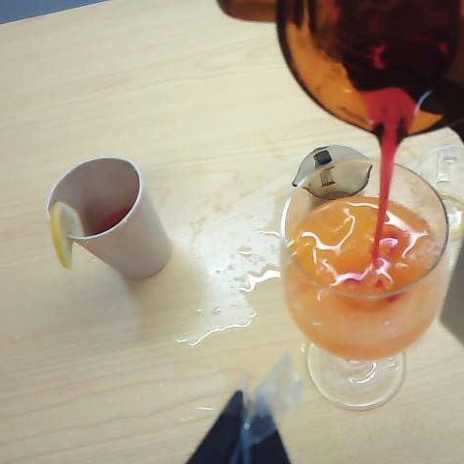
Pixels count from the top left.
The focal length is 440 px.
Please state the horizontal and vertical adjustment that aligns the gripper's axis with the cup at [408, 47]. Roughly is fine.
4 centimetres right / 7 centimetres up.
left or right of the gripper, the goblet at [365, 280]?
Right.
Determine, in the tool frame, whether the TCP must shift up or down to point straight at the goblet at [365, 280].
Down.
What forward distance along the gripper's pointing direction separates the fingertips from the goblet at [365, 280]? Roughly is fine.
Roughly 9 centimetres.
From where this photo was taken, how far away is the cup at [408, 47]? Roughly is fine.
Roughly 10 centimetres.
